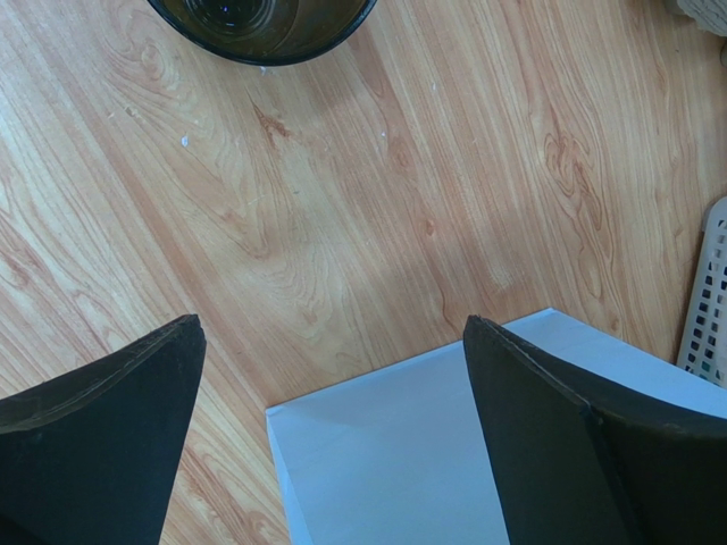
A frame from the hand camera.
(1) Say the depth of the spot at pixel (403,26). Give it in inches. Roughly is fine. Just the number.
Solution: 10
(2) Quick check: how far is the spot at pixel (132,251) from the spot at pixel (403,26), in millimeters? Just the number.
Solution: 188
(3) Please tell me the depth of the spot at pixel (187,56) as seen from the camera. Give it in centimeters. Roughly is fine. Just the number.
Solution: 23
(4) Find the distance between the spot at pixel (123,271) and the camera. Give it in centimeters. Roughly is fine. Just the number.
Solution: 25
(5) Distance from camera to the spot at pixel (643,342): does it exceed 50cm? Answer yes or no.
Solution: no
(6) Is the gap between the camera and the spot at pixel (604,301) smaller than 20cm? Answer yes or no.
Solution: no
